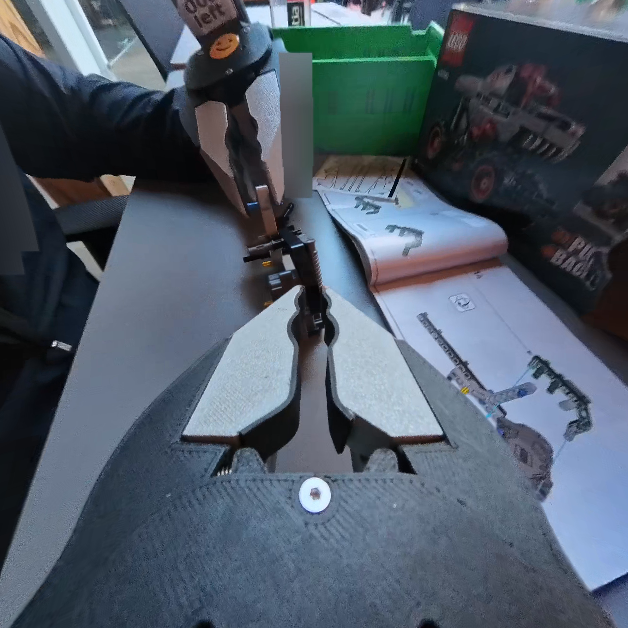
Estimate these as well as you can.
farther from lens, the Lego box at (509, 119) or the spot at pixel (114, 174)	The spot at pixel (114, 174)
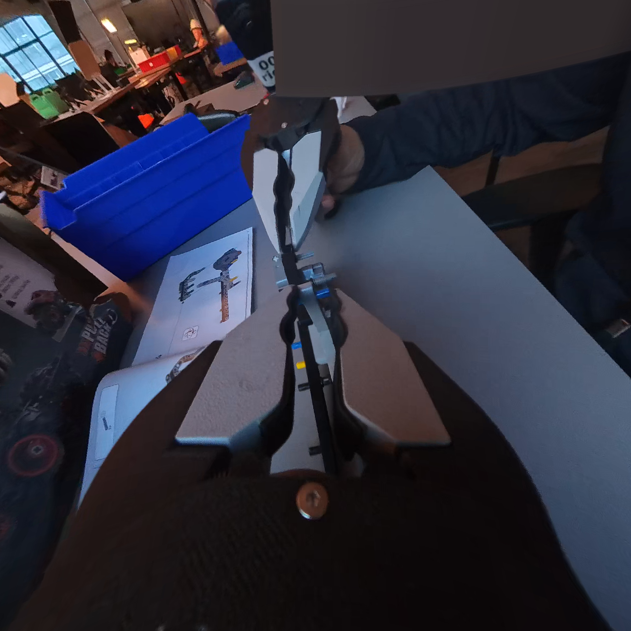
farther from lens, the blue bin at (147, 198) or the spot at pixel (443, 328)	The blue bin at (147, 198)
